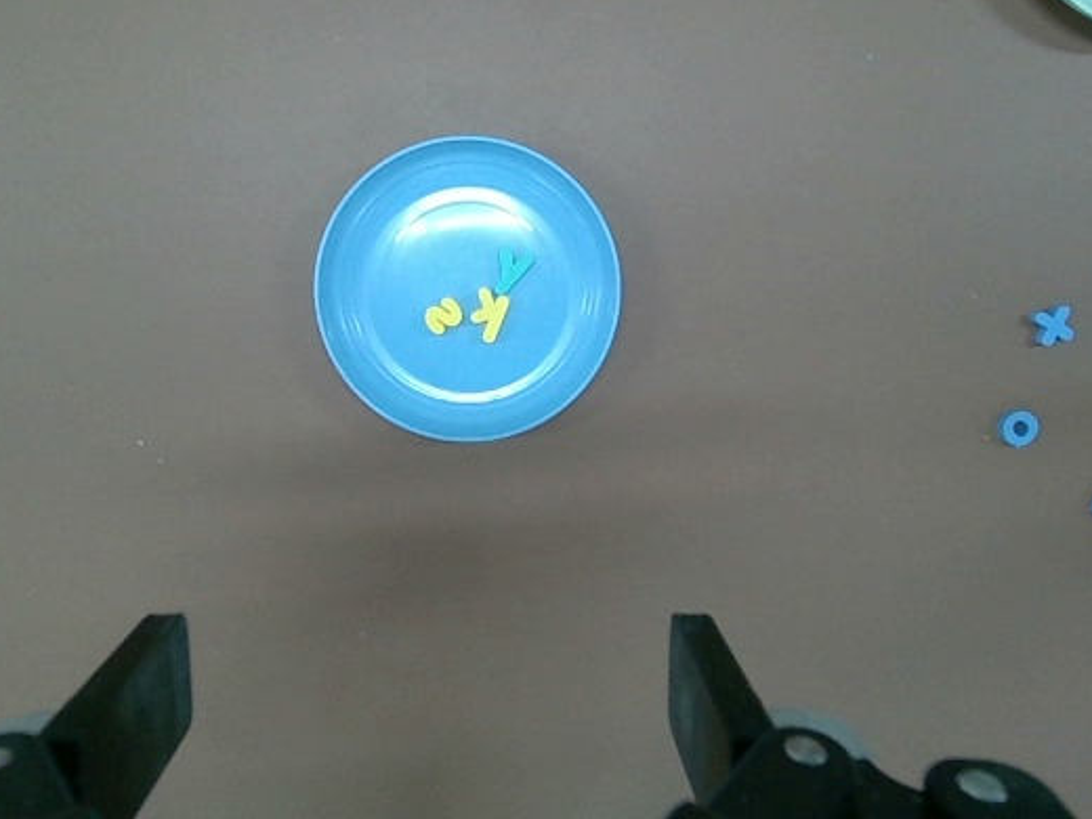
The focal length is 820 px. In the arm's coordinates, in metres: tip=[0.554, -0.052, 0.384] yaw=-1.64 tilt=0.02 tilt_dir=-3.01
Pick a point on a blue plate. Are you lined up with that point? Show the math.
Blue plate: at (469, 274)
Going straight down, the gripper lands at: (466, 355)
Gap right in the picture ≈ 0.003 m
Gap up in the picture ≈ 0.054 m
Picture right, in the arm's axes = (cos(yaw), sin(yaw)) = (cos(-1.64), sin(-1.64)) = (-0.069, -0.998)
Picture up, in the arm's axes = (-sin(yaw), cos(yaw)) = (0.998, -0.069)
Move = gap right × picture right + gap up × picture up = 0.003 × (-0.069, -0.998) + 0.054 × (0.998, -0.069) = (0.054, -0.007) m
Target = tip + move = (0.554, -0.052) + (0.054, -0.007) = (0.608, -0.059) m
Length of the move = √(0.054² + (-0.007)²) = 0.054 m
Lined up (within 0.02 m)? 0.054 ≥ 0.02, so no
